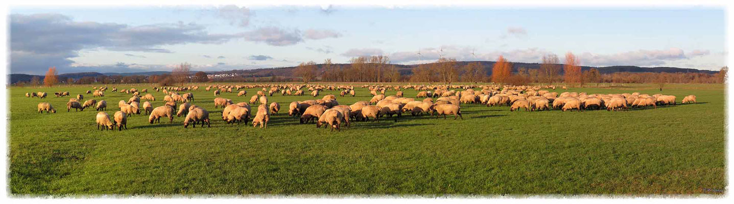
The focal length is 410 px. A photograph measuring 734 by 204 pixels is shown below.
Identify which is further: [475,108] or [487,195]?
[475,108]

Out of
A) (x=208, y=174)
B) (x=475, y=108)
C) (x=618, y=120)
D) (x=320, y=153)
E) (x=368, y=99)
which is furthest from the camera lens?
(x=368, y=99)

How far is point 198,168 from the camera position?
10172mm

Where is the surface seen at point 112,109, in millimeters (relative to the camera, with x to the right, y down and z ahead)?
(-17854, 555, 28812)

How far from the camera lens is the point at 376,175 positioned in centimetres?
943

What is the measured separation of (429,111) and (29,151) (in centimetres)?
1841

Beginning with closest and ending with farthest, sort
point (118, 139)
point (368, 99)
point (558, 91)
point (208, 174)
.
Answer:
point (208, 174) → point (118, 139) → point (368, 99) → point (558, 91)

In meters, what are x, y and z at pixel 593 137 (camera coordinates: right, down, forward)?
(8.00, 1.26, 14.55)

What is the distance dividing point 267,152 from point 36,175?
5457mm

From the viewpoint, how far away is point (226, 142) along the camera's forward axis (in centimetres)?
1380

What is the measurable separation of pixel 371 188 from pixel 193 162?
17.0 feet

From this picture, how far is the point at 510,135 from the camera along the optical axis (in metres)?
15.2

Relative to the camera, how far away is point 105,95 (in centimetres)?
5181

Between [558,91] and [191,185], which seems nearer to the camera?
[191,185]

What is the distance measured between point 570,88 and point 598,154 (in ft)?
237

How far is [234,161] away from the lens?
1083cm

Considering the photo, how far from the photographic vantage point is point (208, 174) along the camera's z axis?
375 inches

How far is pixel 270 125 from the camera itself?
18.3m

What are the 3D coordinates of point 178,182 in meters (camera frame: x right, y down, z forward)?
(-4.06, 1.74, 8.85)

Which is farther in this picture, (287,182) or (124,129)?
(124,129)

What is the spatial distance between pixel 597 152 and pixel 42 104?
3135cm

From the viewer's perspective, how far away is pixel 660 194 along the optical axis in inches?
316

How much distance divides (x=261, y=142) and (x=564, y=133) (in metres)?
11.1
